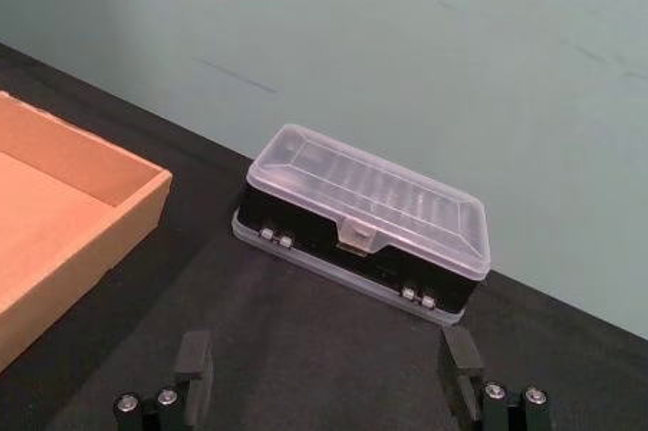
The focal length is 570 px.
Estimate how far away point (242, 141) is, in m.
0.765
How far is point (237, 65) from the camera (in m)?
0.727
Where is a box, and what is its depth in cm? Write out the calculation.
Pixel: (339, 211)
Edge pixels: (247, 172), (486, 272)
Size in the image = √((486 − 247)² + (272 − 172)²) = 259 px
Actual size ≈ 15.0 cm
Distance from the camera = focal length × actual size / size in the image = 570 × 15.0 / 259 = 33.0 cm
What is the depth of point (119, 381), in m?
0.246
